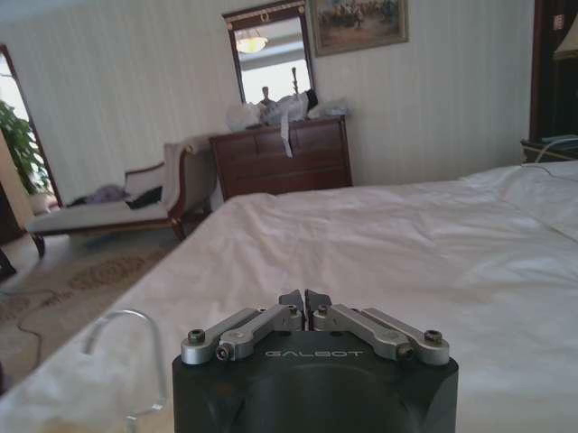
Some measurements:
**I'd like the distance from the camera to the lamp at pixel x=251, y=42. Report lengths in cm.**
~321.4 cm

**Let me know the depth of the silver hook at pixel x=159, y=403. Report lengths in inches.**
~20.0 in

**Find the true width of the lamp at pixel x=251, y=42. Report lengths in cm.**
~19.9 cm

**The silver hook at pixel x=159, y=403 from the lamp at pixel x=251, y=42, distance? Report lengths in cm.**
~329.6 cm

